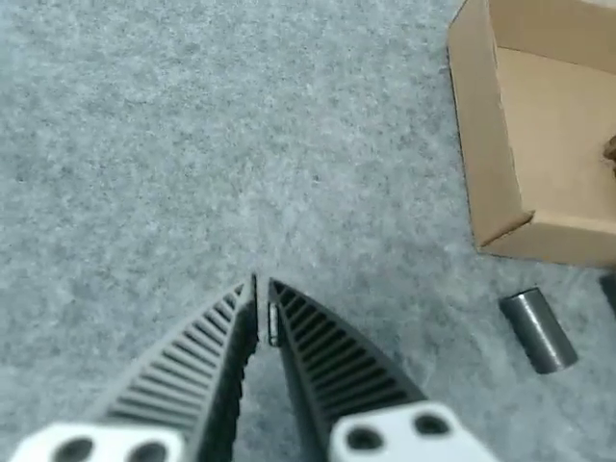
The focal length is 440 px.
### How far away from the viewer does the loose sleeve at x=538, y=330 sit?
181mm

### Depth check: which is nearer the camera, point x=419, y=431 or point x=97, y=146?
Point x=419, y=431

### Camera distance of point x=22, y=418?
146mm

### Which object has the greater depth, point x=338, y=321 or point x=378, y=218?
Point x=378, y=218

### Along the viewing direction, how far away is point x=194, y=149?
187mm

### Give me the depth of point x=310, y=70.
217mm

### Between the loose sleeve at x=538, y=330 and point x=338, y=321, how far is it?
116mm

